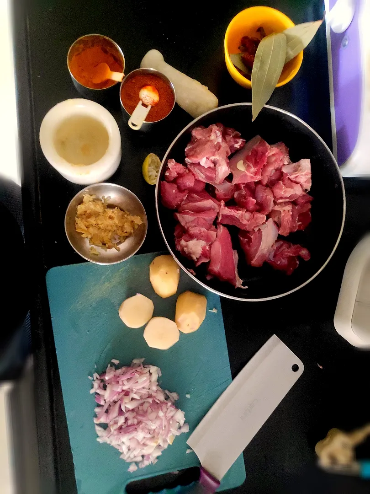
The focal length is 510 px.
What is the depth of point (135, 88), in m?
0.66
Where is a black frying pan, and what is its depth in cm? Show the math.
Location: (319, 190)
Edges: (266, 105), (277, 297)
Span in pixels = √((277 - 266)² + (297 - 105)²) = 192 px
Physical span ≈ 25.5 cm
Depth = focal length × physical span / span in pixels = 510 × 25.5 / 192 = 67.7 cm
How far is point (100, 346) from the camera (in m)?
0.69
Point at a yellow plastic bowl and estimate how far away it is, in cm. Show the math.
Location: (251, 29)
Edges: (242, 10), (281, 85)
Span in pixels = √((281 - 242)² + (85 - 10)²) = 85 px
Physical span ≈ 11.0 cm
Depth = focal length × physical span / span in pixels = 510 × 11.0 / 85 = 66.0 cm
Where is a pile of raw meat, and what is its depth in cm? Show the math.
Location: (237, 202)
Edges: (185, 154), (307, 260)
Span in pixels = √((307 - 185)² + (260 - 154)²) = 162 px
Physical span ≈ 21.3 cm
Depth = focal length × physical span / span in pixels = 510 × 21.3 / 162 = 67.1 cm
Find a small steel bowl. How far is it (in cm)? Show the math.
Location: (114, 201)
Edges: (91, 261), (123, 187)
Span in pixels = √((123 - 91)² + (261 - 187)²) = 81 px
Physical span ≈ 10.7 cm
Depth = focal length × physical span / span in pixels = 510 × 10.7 / 81 = 67.4 cm
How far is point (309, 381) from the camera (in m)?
0.71
